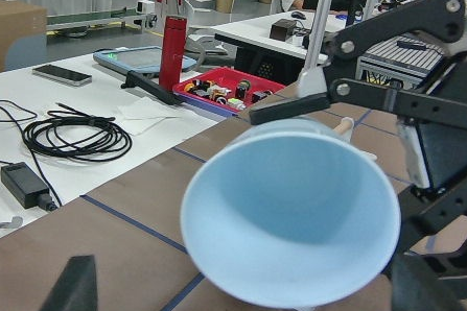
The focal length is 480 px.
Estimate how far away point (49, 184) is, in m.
0.89
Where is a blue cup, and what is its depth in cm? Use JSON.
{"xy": [290, 213], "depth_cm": 24.1}
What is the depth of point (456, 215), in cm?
21.3
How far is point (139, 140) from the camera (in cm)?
111.9
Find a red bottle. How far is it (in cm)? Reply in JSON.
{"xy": [174, 25], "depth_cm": 137.5}
